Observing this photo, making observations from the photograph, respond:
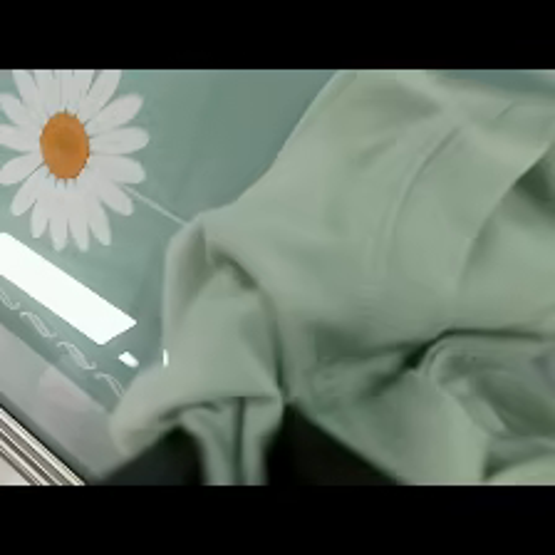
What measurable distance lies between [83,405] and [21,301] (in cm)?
8.9

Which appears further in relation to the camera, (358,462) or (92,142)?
(92,142)

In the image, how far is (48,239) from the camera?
1.279 feet

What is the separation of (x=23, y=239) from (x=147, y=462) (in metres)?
0.30

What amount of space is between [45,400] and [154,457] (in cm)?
30.5

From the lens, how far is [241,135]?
0.30 m

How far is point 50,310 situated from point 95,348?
4.5 centimetres

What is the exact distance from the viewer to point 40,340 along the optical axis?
41.4cm

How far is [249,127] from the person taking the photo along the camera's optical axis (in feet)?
0.98

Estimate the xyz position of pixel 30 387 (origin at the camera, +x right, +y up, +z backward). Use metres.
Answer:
(-0.159, -0.060, -0.429)

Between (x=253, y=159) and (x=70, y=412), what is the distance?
23.3 cm

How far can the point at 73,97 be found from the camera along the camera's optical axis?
353 millimetres

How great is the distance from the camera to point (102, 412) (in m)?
0.40

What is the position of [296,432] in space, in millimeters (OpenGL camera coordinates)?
(16, -36, -167)

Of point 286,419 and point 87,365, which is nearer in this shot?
point 286,419

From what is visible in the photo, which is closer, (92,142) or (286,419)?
(286,419)

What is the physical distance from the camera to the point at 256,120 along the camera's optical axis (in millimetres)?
295

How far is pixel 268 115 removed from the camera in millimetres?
291

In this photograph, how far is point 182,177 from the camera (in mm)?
324

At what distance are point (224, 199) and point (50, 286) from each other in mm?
157

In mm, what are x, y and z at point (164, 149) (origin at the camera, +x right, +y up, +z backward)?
(-44, 91, -327)
